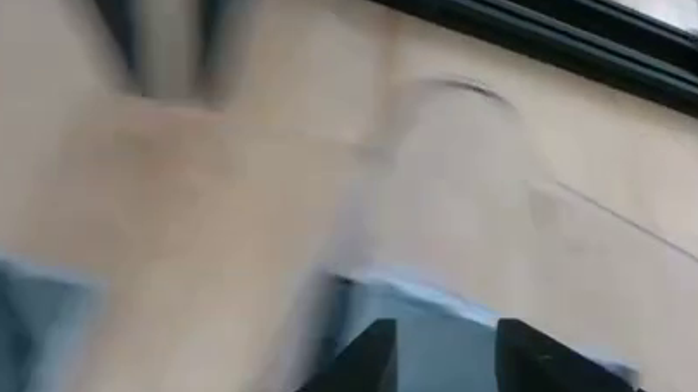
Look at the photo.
camera proximity the surface at column 83, row 259 vs the surface at column 686, row 38 - The surface at column 83, row 259.
Distance (the surface at column 83, row 259, the surface at column 686, row 38) - 456 millimeters.
the surface at column 215, row 230 distance from lens - 246 millimeters.
spatial distance the surface at column 565, row 368 to the surface at column 215, row 230 - 191 millimeters.
the surface at column 579, row 332 camera distance - 277 millimeters.
lens-to-surface at column 565, row 368 distance - 77 millimeters.
the surface at column 225, row 213 range from camera - 252 millimeters.
depth at the surface at column 450, row 254 - 278 millimeters.
